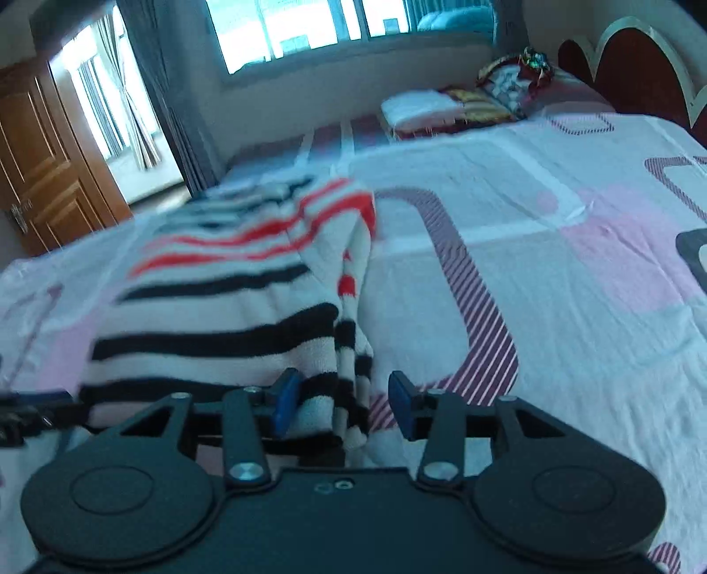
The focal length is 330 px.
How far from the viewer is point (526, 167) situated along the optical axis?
0.32 m

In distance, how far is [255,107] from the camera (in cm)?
158.0

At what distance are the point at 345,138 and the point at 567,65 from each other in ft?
4.66

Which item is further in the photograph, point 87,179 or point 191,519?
point 87,179

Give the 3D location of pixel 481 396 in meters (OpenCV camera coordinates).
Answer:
(0.070, 0.051, 0.161)

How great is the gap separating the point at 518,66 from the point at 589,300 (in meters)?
1.58

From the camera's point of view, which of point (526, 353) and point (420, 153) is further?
point (420, 153)

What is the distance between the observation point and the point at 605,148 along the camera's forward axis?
12.74 inches

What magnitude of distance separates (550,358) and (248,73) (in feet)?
6.43

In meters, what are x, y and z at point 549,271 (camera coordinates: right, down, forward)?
(0.144, -0.022, 0.206)

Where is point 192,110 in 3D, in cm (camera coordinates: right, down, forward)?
(-89.7, -108.4, 147.6)

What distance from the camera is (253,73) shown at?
57.28 inches

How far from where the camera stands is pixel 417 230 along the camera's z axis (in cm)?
27.2

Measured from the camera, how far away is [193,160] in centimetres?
159.8

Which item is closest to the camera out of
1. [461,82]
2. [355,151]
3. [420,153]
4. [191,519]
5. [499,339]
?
[191,519]

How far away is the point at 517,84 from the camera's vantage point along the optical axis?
1061 millimetres

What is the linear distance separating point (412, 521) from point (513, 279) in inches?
7.85

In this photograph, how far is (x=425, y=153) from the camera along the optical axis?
38.7 centimetres

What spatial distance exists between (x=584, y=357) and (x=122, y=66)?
4179 millimetres

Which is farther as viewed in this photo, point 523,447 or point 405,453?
point 405,453

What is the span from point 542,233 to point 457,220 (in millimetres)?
76

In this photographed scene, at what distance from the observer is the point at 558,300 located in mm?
188

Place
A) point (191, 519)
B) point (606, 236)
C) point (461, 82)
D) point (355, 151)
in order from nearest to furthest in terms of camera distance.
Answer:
point (191, 519) < point (606, 236) < point (355, 151) < point (461, 82)
